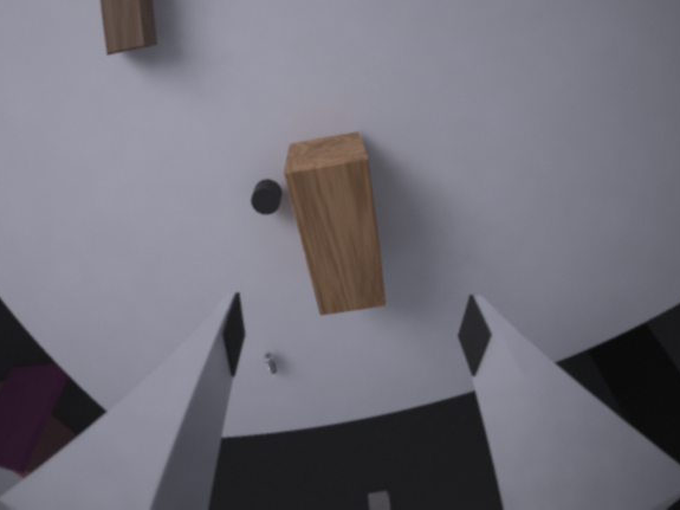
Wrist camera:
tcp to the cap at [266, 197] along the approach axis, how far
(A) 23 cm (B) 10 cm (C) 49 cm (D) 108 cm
B

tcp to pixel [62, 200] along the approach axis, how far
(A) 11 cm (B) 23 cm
A

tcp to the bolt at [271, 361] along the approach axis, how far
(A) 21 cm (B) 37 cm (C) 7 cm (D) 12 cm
D

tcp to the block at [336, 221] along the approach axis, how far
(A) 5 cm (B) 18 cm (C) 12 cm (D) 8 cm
D

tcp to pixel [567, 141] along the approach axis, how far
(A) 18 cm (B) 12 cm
B

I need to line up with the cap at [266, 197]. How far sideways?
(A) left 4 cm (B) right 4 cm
A

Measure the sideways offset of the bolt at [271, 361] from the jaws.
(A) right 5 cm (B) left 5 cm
B

